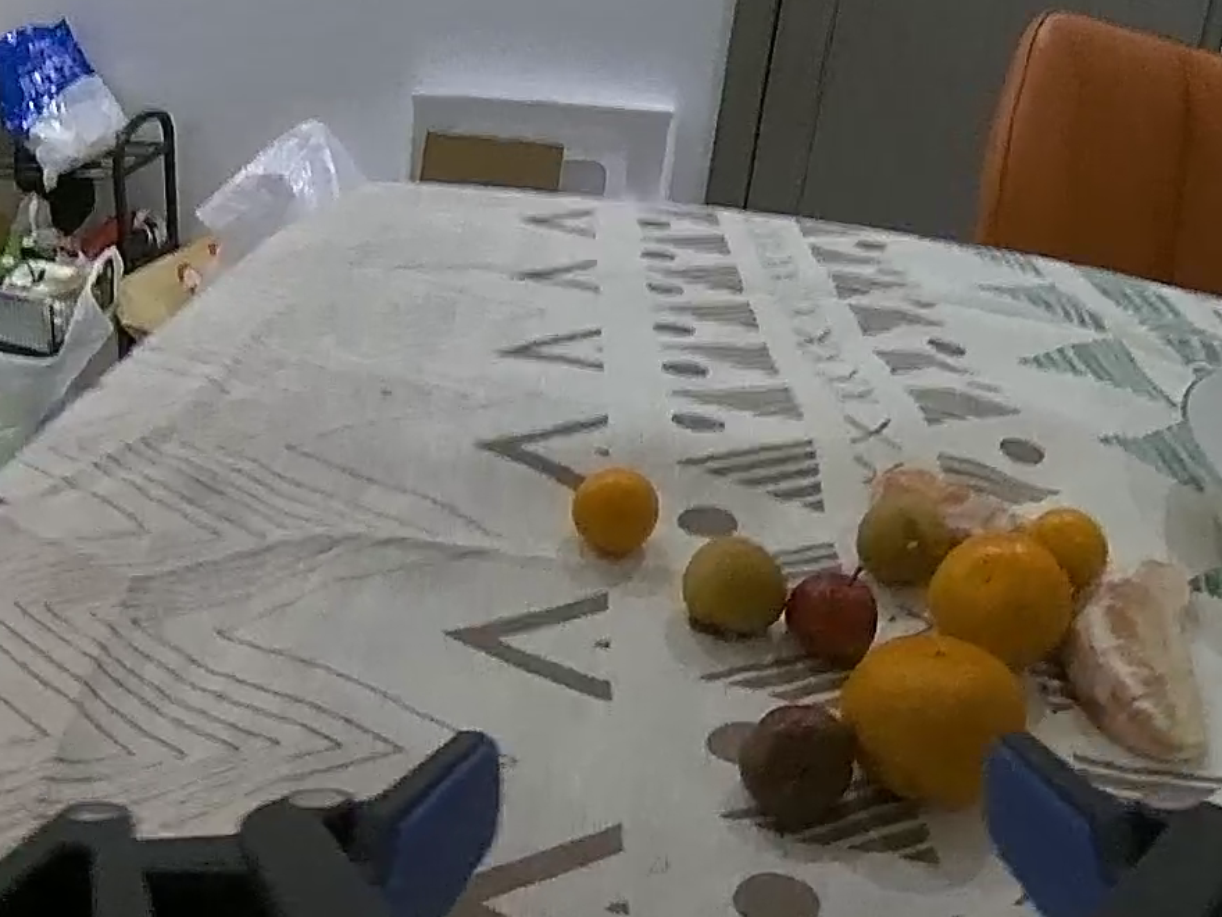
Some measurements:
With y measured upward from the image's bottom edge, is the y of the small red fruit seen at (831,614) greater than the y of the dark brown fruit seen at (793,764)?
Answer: yes
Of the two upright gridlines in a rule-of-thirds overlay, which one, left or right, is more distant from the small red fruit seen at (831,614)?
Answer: left
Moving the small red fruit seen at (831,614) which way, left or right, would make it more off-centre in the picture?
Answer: right
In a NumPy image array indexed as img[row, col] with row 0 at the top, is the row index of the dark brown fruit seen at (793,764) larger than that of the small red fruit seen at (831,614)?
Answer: yes
